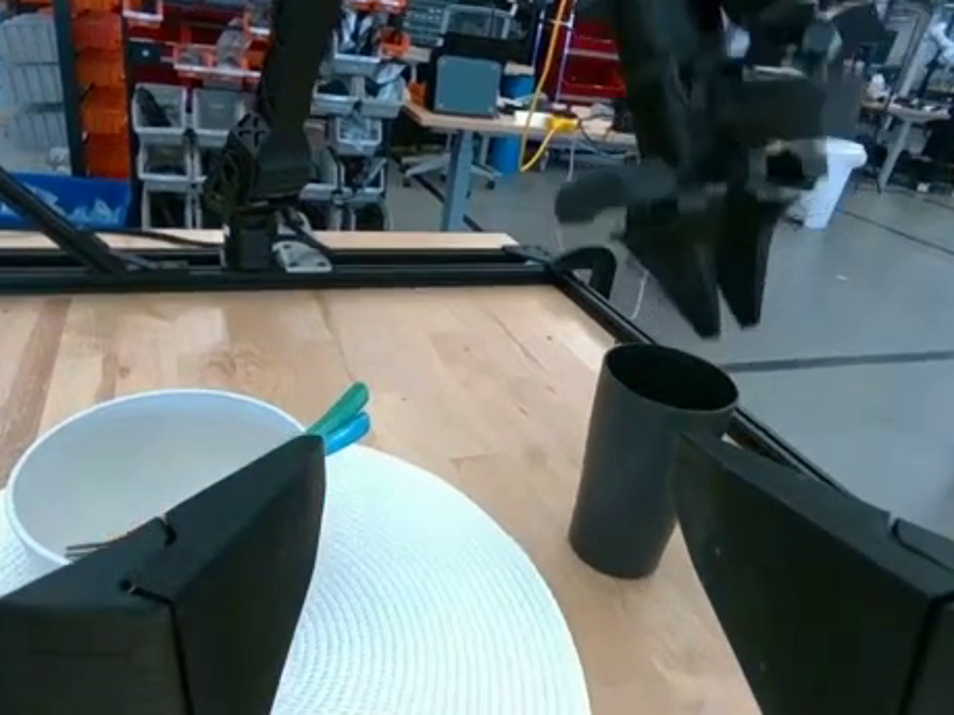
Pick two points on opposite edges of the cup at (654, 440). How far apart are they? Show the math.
Physical size ≈ 14.0 cm
Opposite edges: (621, 575), (677, 351)
Apparent size = √((677 - 621)² + (575 - 351)²) = 231 px
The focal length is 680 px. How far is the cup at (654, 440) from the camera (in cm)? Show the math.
Distance = focal length · physical size / apparent size = 680 · 14.0 / 231 = 41.2 cm
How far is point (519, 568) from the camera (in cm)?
40.6
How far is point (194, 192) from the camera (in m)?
2.241
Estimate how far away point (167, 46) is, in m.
2.132
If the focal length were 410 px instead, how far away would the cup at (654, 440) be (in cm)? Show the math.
Distance = focal length · physical size / apparent size = 410 · 14.0 / 231 = 24.8 cm
